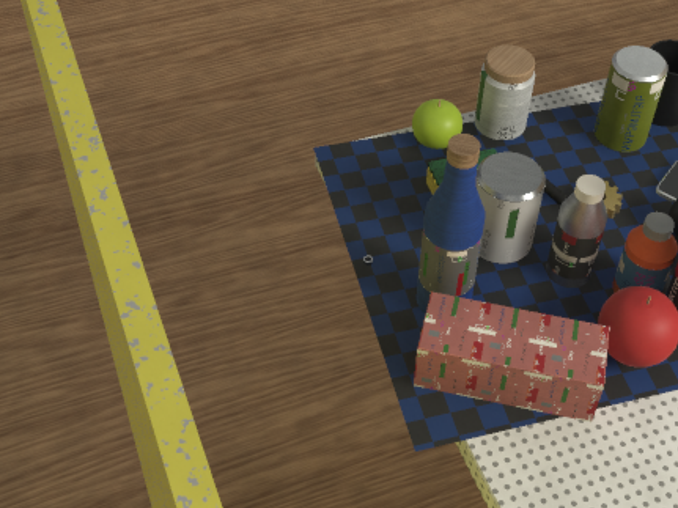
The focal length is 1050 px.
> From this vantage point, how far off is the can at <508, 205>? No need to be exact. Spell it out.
one hundred ten centimetres
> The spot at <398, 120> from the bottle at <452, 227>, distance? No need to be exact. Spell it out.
one hundred forty-six centimetres
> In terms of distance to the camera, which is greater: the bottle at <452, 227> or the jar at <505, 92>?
the jar
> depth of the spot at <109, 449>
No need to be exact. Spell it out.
one hundred eighty-nine centimetres
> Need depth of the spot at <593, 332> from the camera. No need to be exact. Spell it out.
one hundred three centimetres
